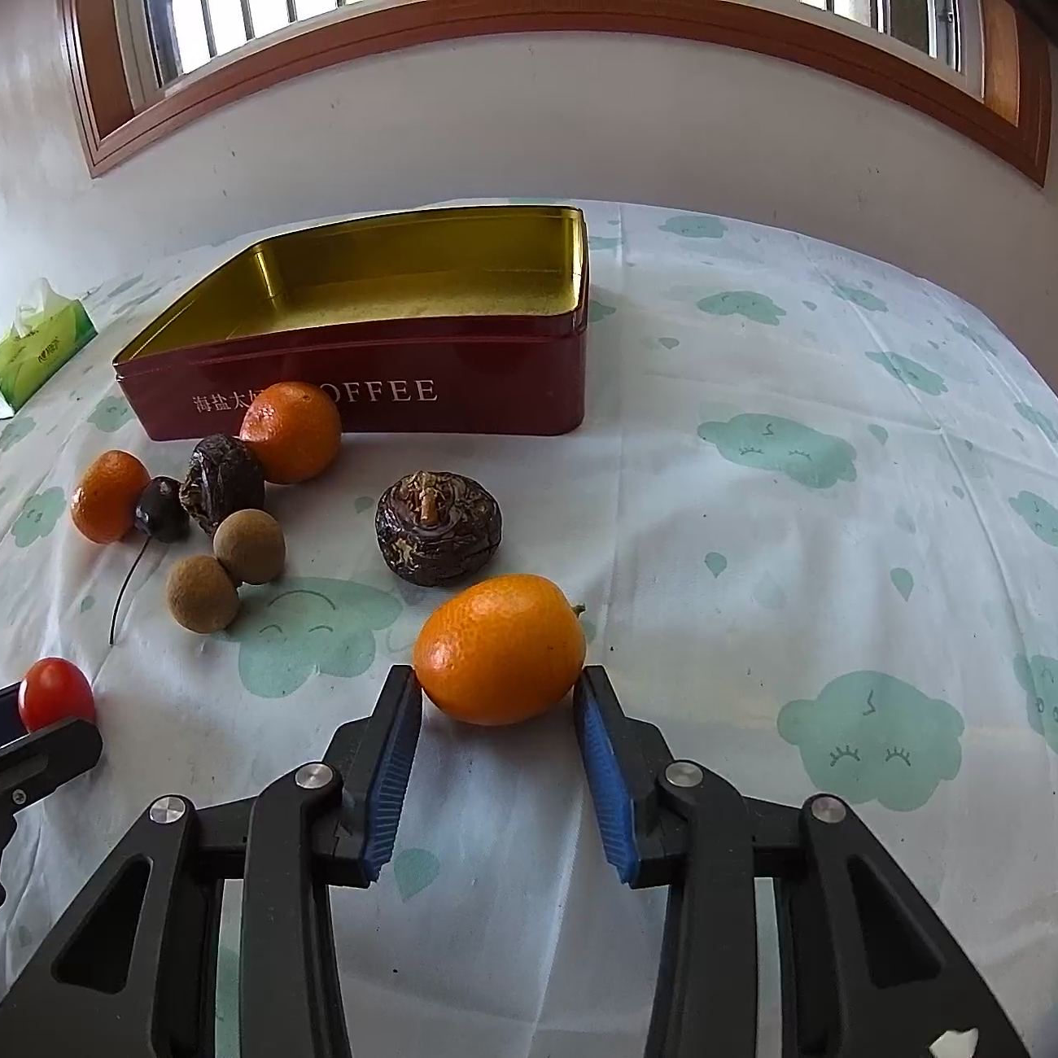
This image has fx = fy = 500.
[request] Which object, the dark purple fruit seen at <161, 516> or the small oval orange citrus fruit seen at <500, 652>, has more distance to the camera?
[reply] The dark purple fruit.
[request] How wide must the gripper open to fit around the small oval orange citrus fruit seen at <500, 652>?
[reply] 3.8 centimetres.
